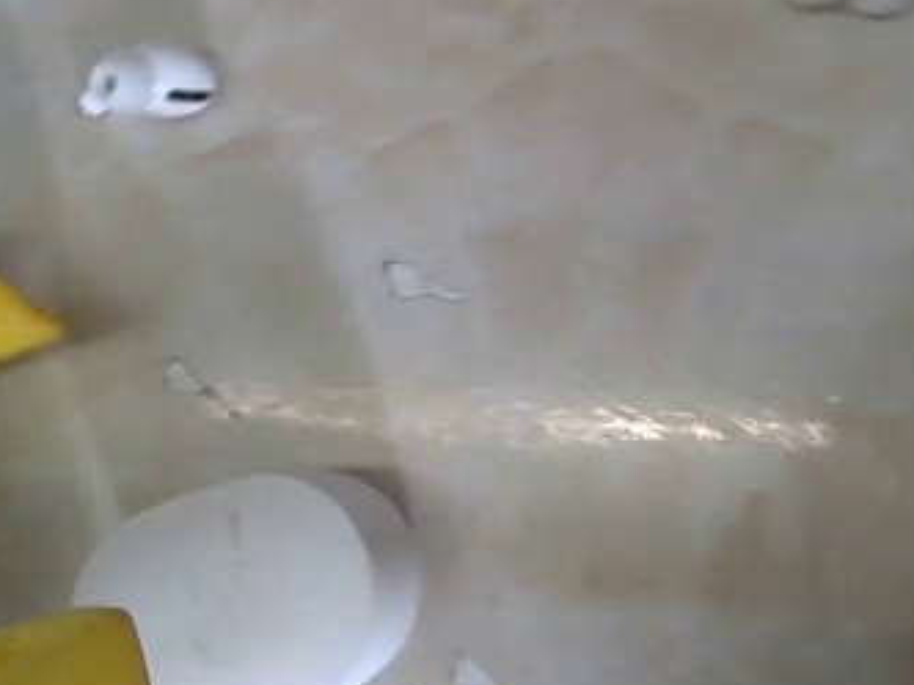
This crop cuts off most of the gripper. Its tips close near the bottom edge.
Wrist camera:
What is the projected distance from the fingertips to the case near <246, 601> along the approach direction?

Roughly 0.064 m ahead of the tips.

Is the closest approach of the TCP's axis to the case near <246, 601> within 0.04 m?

no

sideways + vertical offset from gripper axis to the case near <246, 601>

The gripper should go 0.058 m left and 0.054 m down.

